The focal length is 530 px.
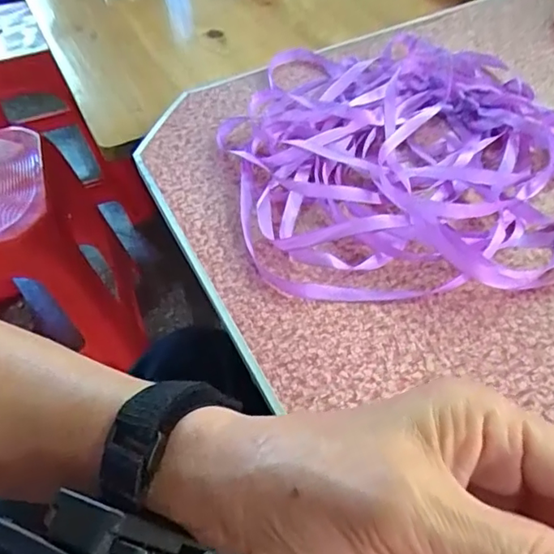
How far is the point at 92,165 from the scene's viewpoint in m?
1.528

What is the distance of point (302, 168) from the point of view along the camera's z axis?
0.399 m

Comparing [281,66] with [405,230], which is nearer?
[405,230]

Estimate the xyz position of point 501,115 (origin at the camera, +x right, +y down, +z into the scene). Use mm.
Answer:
(178, -127, 404)

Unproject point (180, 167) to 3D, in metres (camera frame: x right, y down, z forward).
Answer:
(-0.073, -0.086, 0.428)

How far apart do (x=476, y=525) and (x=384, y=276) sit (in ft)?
0.705

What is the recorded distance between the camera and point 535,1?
54.5cm

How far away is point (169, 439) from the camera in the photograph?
7.47 inches

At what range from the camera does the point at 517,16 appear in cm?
53.3

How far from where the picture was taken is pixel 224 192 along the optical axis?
406 mm

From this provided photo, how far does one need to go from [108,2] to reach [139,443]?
0.654 m

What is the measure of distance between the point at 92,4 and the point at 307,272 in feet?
1.838

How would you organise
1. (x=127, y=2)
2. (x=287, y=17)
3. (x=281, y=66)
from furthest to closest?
1. (x=127, y=2)
2. (x=287, y=17)
3. (x=281, y=66)

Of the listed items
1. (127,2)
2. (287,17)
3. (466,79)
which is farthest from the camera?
(127,2)

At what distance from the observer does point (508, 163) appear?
0.373 m

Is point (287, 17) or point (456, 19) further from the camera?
point (287, 17)

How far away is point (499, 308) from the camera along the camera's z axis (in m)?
0.313

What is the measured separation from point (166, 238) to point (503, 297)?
3.865 ft

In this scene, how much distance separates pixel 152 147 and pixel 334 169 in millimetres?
152

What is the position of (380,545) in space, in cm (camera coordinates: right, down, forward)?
(2.8, 7.1, 13.9)

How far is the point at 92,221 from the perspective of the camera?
4.370ft

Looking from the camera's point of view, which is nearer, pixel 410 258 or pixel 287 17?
pixel 410 258

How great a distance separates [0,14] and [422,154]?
1.119 metres
